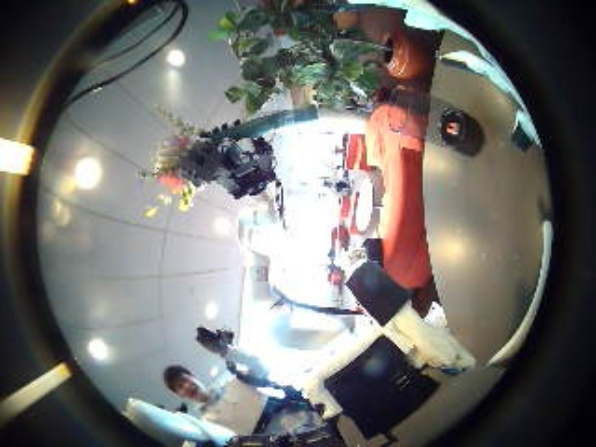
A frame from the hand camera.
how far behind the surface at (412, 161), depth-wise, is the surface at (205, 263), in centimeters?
about 137.7 cm
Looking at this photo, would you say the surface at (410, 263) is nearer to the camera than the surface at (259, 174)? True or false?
false
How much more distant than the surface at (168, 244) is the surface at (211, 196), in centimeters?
about 78.3 cm
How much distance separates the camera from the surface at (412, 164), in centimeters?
about 71.7 cm
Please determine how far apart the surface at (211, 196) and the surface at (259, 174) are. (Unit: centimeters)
about 220.9 cm
